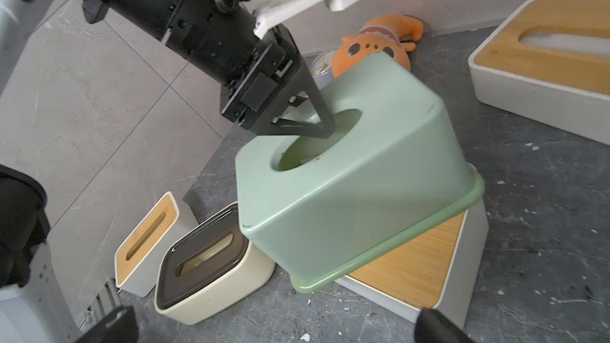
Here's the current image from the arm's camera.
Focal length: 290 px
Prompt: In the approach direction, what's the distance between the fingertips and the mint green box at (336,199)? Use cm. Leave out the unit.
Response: 10.3

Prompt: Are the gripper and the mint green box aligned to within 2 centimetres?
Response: No.

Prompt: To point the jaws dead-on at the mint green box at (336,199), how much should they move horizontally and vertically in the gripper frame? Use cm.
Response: 3.7 to the right and 2.6 down

